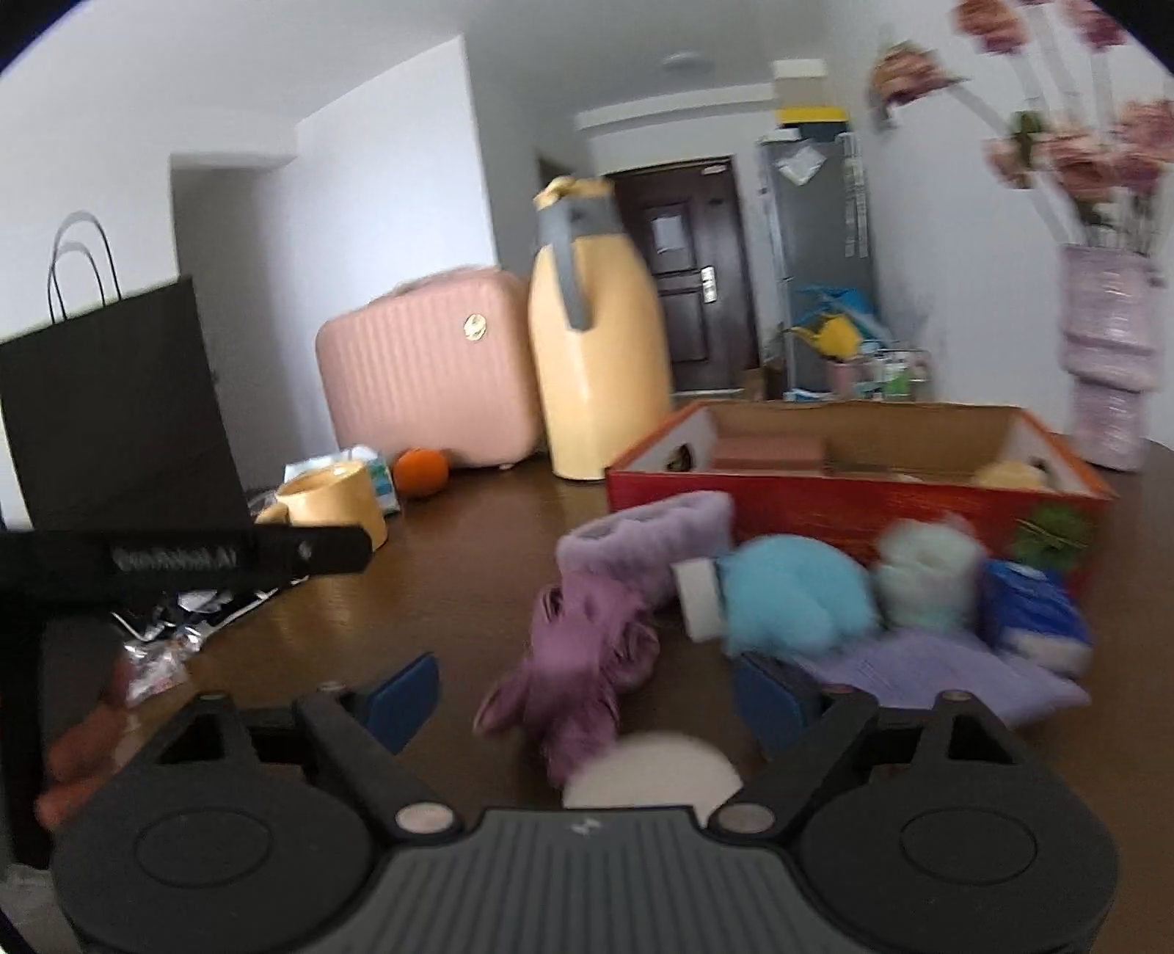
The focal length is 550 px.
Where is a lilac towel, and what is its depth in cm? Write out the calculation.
Pixel: (637, 544)
Edges: (638, 507), (664, 604)
Apparent size = √((664 − 638)² + (604 − 507)²) = 100 px
Real size ≈ 5.7 cm
Distance from the camera = focal length × real size ÷ apparent size = 550 × 5.7 ÷ 100 = 31.4 cm
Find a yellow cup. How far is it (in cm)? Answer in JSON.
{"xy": [336, 494], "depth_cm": 44.1}
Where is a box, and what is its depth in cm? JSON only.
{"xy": [899, 461], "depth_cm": 45.3}
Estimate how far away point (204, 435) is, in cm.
47.3
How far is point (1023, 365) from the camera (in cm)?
93.6
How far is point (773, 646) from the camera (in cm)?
24.8
